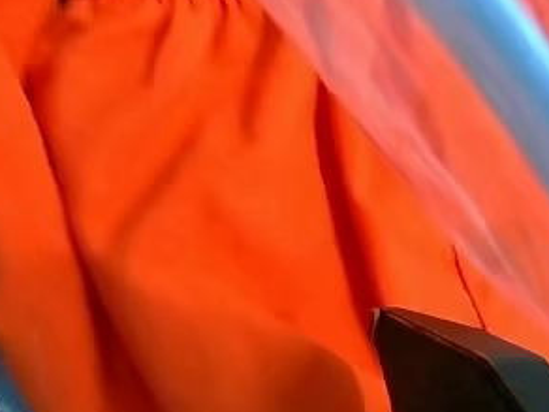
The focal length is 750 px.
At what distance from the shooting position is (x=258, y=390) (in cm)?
9.9

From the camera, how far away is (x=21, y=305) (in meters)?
0.091

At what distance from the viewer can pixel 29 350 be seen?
9.1 centimetres

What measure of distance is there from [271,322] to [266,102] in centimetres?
4.2

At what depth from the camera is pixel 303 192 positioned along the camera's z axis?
12.4 cm

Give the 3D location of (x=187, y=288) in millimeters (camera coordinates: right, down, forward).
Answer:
(-12, 11, 101)

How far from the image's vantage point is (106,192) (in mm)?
104

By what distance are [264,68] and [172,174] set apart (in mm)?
32

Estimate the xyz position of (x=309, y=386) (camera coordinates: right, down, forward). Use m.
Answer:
(0.005, 0.024, 0.102)

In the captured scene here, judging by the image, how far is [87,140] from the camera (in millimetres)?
107

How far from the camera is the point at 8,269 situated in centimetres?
9.1

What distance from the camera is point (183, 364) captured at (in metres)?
0.096

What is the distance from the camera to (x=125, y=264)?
0.099 metres

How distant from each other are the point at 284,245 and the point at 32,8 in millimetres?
53

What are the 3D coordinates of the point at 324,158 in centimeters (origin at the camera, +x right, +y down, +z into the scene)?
(0.8, -0.8, 13.1)

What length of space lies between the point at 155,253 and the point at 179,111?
2.7 centimetres
